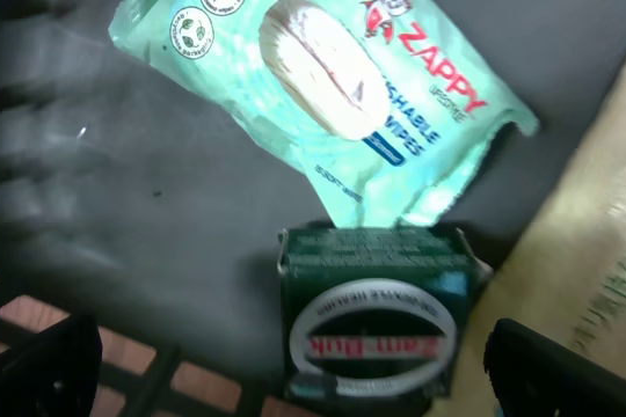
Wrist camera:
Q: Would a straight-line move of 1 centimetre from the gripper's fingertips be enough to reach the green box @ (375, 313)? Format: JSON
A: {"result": false}
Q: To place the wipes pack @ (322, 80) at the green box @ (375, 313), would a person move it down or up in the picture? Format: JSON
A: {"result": "down"}
